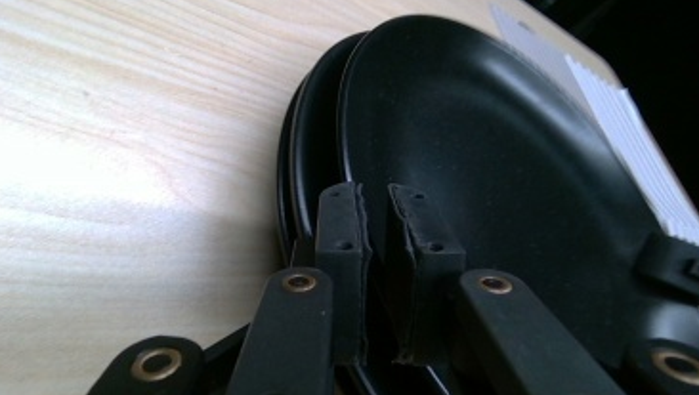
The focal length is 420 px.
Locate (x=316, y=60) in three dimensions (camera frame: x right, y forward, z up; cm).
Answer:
(-1.8, 21.7, 7.2)

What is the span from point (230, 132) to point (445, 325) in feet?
0.382

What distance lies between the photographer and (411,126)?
0.640ft

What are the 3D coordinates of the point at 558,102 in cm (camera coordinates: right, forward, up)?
(12.4, 24.9, 5.7)

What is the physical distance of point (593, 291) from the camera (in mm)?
206

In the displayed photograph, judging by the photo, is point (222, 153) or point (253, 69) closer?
point (222, 153)

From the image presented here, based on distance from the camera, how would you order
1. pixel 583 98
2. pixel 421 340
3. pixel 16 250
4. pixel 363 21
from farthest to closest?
pixel 583 98
pixel 363 21
pixel 16 250
pixel 421 340

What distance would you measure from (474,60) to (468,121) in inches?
1.40

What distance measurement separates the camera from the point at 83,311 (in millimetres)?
107

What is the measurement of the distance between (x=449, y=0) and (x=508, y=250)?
271 millimetres

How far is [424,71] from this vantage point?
21.0 centimetres

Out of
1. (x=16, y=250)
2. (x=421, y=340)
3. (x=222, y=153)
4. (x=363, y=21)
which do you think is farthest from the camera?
(x=363, y=21)

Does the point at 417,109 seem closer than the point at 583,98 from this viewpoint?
Yes

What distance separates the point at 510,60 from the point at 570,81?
29.7 cm

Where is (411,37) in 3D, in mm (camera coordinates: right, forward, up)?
(30, 201, 77)

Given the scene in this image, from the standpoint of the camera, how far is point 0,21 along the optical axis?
128 mm

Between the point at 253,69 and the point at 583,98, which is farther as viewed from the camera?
the point at 583,98

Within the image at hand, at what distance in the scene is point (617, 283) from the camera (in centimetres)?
21.1

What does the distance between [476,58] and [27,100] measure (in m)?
0.203

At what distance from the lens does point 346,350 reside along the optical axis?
0.263ft

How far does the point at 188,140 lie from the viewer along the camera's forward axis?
0.149 m

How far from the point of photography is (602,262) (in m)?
0.217

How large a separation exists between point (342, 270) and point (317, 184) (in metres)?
0.049
